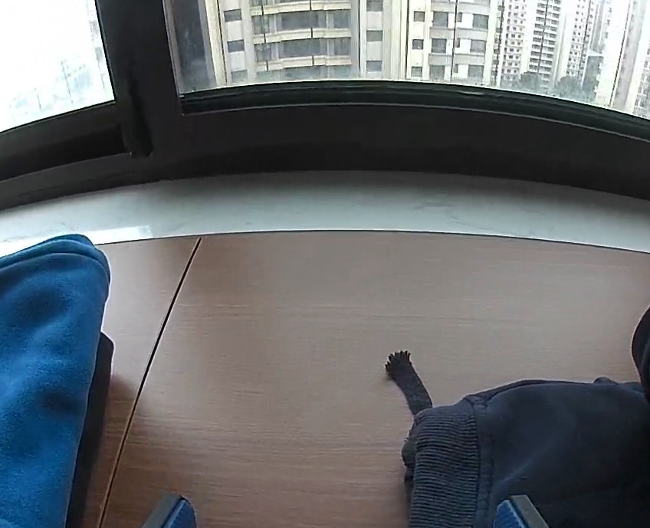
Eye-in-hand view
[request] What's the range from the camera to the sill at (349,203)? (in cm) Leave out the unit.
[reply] 46.5
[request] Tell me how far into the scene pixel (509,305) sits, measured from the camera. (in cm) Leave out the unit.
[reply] 34.3
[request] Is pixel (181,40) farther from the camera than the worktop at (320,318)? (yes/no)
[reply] Yes.
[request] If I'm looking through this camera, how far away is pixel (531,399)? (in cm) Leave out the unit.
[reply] 21.5
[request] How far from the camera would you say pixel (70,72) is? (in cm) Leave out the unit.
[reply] 51.7
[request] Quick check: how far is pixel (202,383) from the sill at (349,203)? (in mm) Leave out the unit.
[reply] 243
